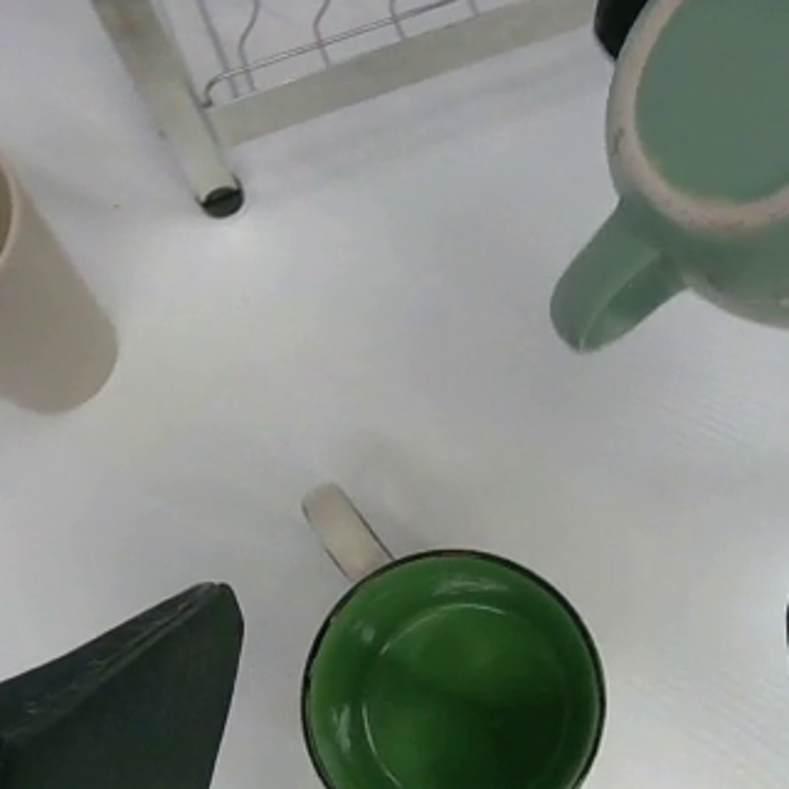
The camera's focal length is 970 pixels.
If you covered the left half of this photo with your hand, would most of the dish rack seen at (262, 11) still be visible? No.
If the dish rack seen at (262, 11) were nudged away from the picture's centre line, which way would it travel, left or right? Left.
